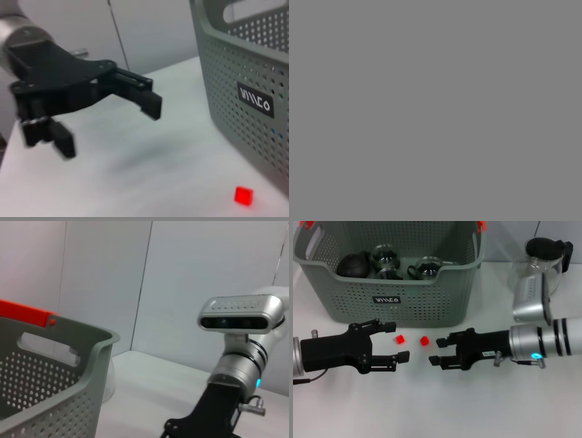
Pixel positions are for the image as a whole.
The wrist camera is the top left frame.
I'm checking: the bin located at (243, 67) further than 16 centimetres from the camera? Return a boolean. true
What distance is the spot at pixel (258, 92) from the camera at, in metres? around 0.256 metres
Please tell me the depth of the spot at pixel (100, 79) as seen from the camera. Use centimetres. around 27.5 centimetres
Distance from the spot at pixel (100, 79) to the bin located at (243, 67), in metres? around 0.140 metres
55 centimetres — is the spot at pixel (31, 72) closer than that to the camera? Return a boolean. true
